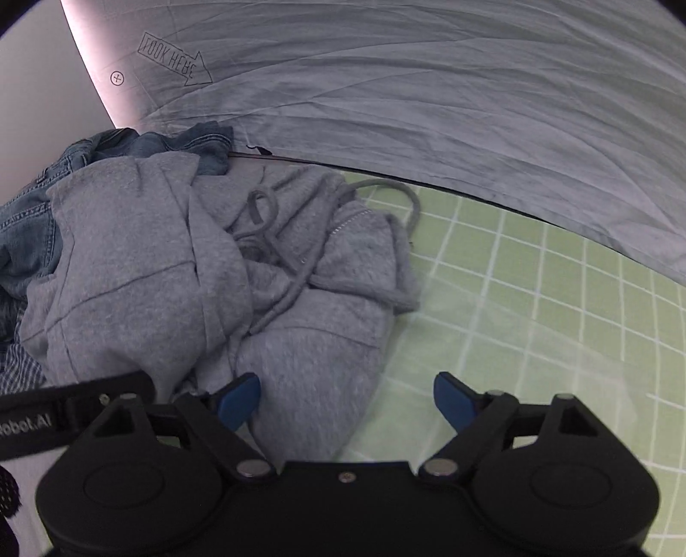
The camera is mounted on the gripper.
Question: How far is it from the spot at pixel <329, 153> over to the spot at pixel <301, 151>? Give it in meters.
Answer: 0.032

Question: How far is it from the spot at pixel <307, 443> over to the spot at pixel <386, 112>? Give it in meters.
Answer: 0.304

Question: How far is it from the spot at pixel <314, 362> over to the spot at pixel <440, 218>? Give it in meters.
Answer: 0.137

Question: Which has the lower depth value, the spot at pixel <312, 43> or the spot at pixel <440, 218>?
Answer: spot at pixel <440, 218>

Question: Looking at this photo, is the spot at pixel <307, 443> or the spot at pixel <386, 112> farther from where the picture was taken?
Answer: spot at pixel <386, 112>

Question: Determine whether the spot at pixel <301, 151> is positioned at a distance of less than 0.2 m from the camera. Return a boolean.
Answer: false

Question: camera to the spot at pixel <314, 362> distance pls
Give it in meters.
Answer: 0.133

